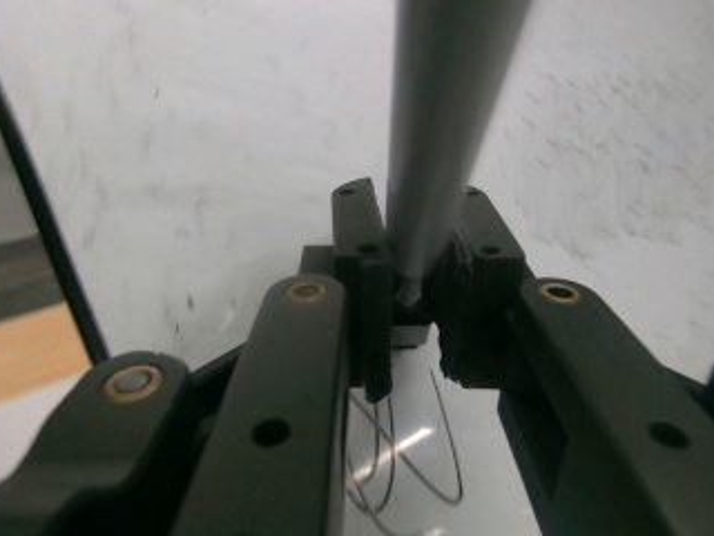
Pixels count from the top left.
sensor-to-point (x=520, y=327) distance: 7.9 centimeters.
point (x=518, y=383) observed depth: 8.2 centimeters.
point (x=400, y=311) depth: 10.4 centimeters.
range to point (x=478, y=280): 8.5 centimeters.
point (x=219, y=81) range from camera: 12.6 centimeters.
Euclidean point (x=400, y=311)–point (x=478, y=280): 2.3 centimeters.
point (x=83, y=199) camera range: 10.4 centimeters.
